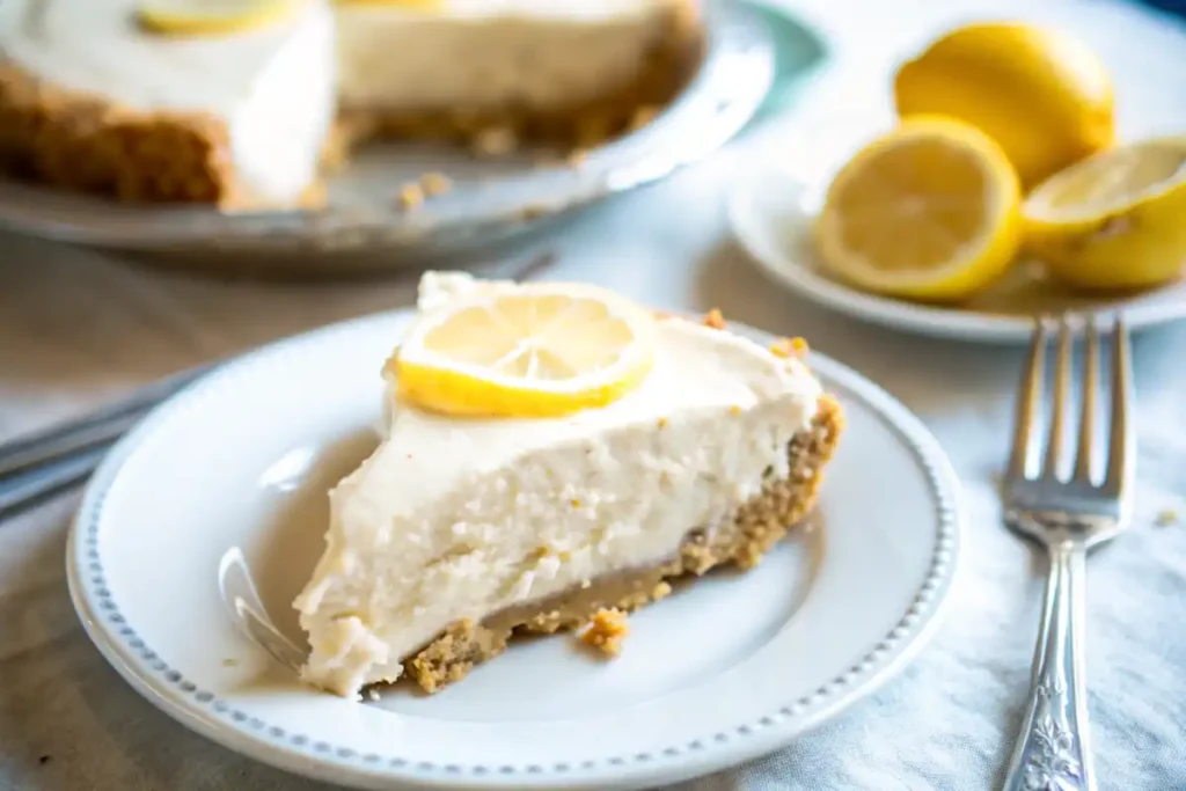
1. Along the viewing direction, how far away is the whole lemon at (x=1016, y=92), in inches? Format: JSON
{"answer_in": 23.4}
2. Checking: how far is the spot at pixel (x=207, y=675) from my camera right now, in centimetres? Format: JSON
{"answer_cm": 40.7}
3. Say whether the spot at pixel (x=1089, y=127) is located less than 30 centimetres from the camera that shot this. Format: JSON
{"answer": false}
